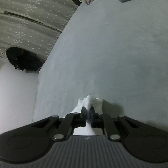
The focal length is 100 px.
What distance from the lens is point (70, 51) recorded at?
0.551 metres

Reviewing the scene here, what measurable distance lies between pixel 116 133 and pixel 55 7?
8.051ft

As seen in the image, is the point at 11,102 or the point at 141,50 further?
the point at 11,102

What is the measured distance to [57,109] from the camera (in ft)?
1.411

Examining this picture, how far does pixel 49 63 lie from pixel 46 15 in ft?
4.914

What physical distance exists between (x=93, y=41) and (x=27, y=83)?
7.606ft

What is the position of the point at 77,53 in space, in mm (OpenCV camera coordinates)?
(-33, -143, 437)

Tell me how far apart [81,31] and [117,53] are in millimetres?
386

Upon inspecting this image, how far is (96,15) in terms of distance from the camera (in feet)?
1.361

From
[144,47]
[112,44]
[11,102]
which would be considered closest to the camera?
[144,47]

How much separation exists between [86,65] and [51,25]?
7.265 feet

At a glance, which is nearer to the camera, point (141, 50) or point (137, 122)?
point (137, 122)

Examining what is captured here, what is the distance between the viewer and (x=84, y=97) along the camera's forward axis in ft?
0.918

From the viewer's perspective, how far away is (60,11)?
1696 mm

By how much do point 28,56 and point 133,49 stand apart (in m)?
2.612

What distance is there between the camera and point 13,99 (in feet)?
5.507

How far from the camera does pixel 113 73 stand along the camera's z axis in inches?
8.33

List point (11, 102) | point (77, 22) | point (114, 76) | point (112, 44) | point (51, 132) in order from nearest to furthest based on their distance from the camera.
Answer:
point (51, 132), point (114, 76), point (112, 44), point (77, 22), point (11, 102)

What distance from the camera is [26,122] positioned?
157.4cm

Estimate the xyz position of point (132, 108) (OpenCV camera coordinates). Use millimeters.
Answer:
(82, 41, 145)

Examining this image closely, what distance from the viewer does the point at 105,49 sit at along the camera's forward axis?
0.261 metres

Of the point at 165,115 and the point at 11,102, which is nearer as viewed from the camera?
the point at 165,115

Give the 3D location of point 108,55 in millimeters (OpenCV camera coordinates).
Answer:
(64, -77, 245)
